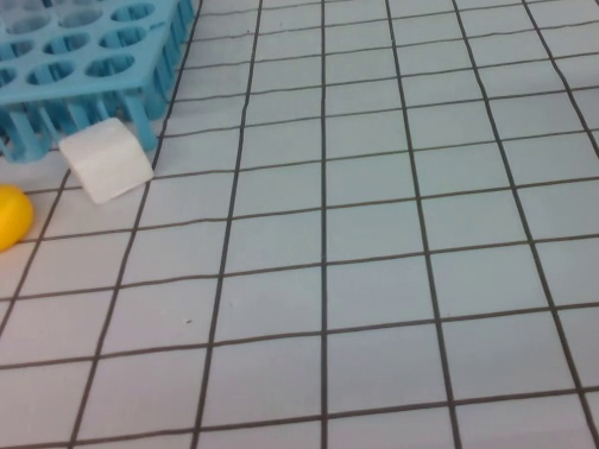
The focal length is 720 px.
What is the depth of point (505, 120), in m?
0.416
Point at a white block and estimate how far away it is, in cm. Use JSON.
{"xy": [107, 158], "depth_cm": 37.6}
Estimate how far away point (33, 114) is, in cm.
40.1
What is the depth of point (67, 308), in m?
0.332
